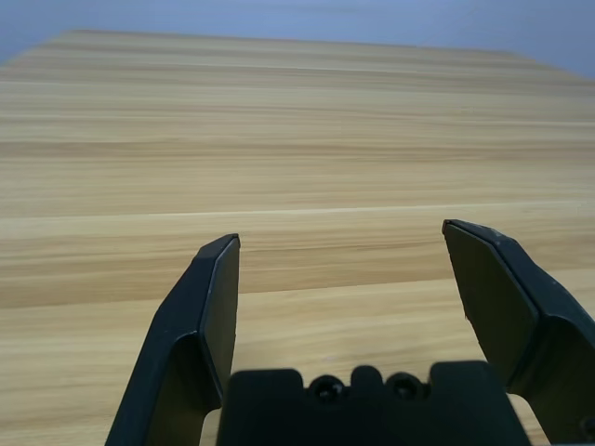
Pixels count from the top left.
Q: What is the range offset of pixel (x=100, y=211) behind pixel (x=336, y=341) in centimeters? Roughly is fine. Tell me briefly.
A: 6 cm, approximately.
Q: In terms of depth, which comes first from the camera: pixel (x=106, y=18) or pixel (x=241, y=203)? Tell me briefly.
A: Pixel (x=241, y=203), it seems.
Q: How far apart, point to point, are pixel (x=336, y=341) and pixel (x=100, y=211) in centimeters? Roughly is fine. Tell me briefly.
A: roughly 18 cm
